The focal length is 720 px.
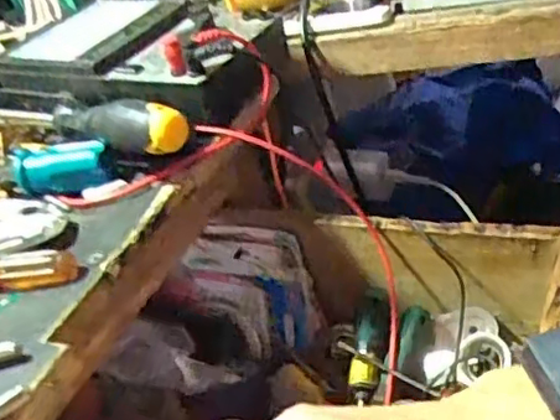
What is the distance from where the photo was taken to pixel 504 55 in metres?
0.499

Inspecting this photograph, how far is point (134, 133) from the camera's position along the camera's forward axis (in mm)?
428

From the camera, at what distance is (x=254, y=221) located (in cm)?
53.5

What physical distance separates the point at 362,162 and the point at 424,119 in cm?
22.0

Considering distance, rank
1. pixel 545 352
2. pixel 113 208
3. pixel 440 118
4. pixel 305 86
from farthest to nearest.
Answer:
pixel 440 118, pixel 305 86, pixel 113 208, pixel 545 352

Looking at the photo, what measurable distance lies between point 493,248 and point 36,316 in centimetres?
26.9

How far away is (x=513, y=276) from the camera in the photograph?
1.532 feet

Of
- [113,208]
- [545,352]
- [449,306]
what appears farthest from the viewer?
[449,306]

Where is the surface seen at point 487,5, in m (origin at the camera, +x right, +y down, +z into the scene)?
(0.148, -0.145, 0.502)

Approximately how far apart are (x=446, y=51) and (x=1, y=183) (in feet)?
0.987

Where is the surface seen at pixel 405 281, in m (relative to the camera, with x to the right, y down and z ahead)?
(0.091, 0.052, 0.511)

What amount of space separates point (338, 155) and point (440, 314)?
0.172m

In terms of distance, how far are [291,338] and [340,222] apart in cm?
9.8

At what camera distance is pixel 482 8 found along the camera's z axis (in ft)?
1.646

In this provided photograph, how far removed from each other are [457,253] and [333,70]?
0.599ft

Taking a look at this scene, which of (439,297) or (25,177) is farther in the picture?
(439,297)

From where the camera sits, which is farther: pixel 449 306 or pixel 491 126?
pixel 491 126

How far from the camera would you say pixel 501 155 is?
822mm

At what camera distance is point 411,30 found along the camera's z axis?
1.706 ft

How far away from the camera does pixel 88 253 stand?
399 mm

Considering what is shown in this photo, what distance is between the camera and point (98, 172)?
0.445 metres

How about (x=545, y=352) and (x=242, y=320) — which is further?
(x=242, y=320)

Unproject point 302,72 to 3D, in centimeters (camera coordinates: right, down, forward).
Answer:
(2.0, -10.6, 57.4)
